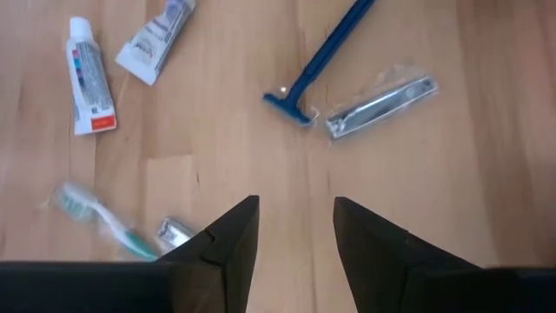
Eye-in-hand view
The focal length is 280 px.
Horizontally, the white tube at (93, 103) is offset from the gripper to the left.
Horizontally, the toothbrush at (78, 203) is offset from the gripper to the left.
To be level with the blue razor, the gripper must still advance 106 millimeters.
To line the gripper up with the blue razor, it should move 3 millimeters to the left and 21 millimeters up.
